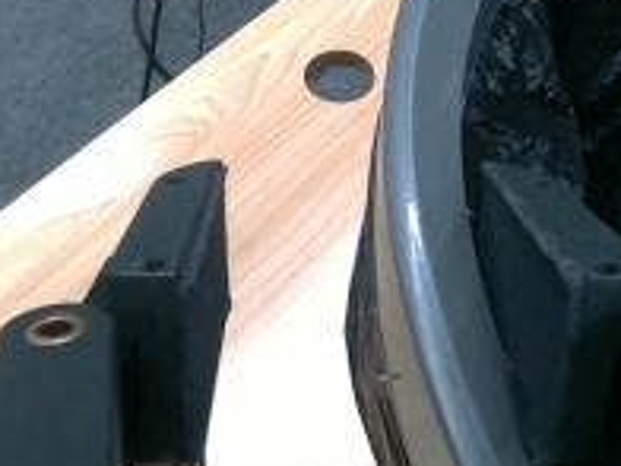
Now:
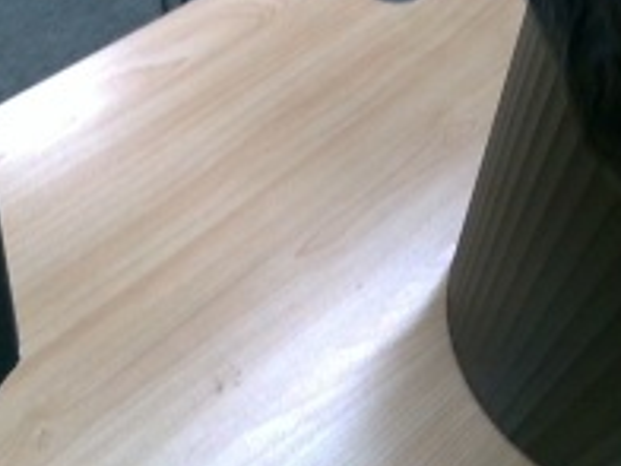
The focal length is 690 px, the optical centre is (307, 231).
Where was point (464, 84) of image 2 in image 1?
hidden
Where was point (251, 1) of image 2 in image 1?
[185, 115]
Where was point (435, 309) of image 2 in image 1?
out of view
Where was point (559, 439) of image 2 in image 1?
out of view
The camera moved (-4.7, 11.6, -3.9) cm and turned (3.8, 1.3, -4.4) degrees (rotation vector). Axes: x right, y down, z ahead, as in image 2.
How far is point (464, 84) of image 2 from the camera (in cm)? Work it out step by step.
Match in image 1: hidden, so can't triangulate
Depth ≈ 46.7 cm
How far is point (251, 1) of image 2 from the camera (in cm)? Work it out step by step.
Match in image 1: (185, 115)
Lens distortion: small
Corrected for the turn = (185, 115) rotated by (-3.8, -1.3, 4.4) degrees = (177, 152)
Shift in y = 152 - 1 = 151 px
Pixels from centre = 152 - 231 = -79 px
Depth = (focal length · move down - pixels from centre · move ahead) / shift = (690 · 11.6 - (-79) · (-3.9)) / 151 = (8004 - 308.1) / 151 = 7695.9 / 151 = 51.0 cm
